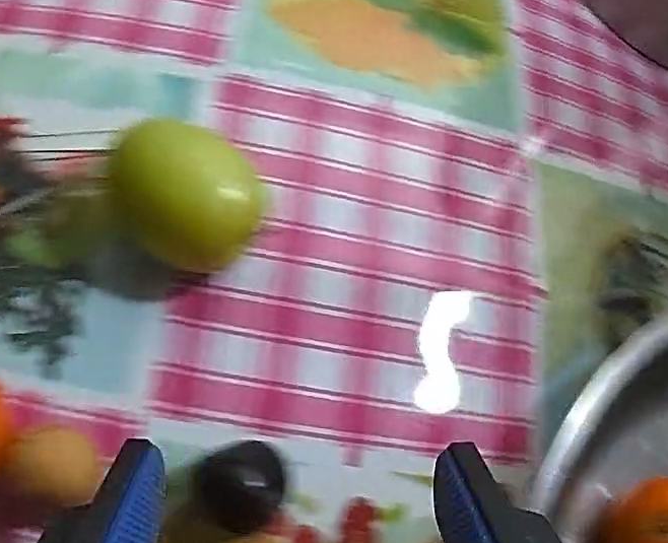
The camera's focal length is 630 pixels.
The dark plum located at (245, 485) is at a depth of 14.5 centimeters.
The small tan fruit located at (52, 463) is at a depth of 13.5 centimeters.
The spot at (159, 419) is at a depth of 16.6 centimeters.
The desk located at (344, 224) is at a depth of 20.2 centimeters.
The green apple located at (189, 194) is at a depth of 15.7 centimeters.
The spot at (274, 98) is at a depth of 21.3 centimeters.
